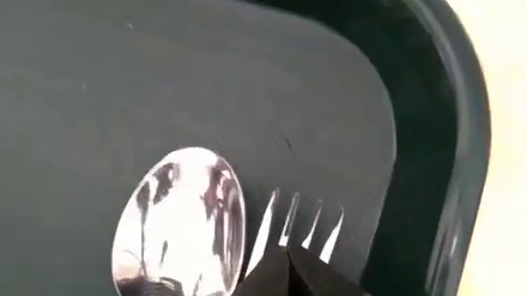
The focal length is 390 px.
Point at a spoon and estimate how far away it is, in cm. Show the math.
Pixel: (179, 237)
Endpoints: (113, 244), (243, 244)
Size in the image = 243 - 113 = 130 px
Actual size ~ 4.1 cm
Distance from the camera = focal length * actual size / size in the image = 390 * 4.1 / 130 = 12.3 cm
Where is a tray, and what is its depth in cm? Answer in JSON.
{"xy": [43, 79], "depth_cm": 12.9}
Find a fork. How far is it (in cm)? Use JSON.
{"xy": [264, 231], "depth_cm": 12.1}
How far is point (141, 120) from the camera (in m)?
0.127
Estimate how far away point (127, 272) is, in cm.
11.7
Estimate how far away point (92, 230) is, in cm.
12.3
